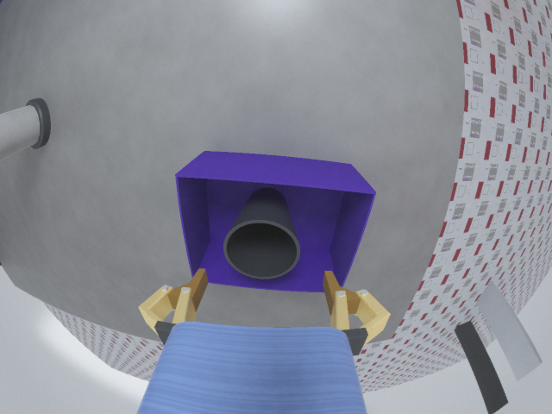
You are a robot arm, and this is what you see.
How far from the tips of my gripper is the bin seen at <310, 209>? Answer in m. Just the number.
0.138
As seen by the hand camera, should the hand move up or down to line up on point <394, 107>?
up
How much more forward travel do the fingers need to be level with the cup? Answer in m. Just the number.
0.095
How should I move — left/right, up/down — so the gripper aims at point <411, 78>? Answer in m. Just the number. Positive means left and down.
-0.162, -0.173
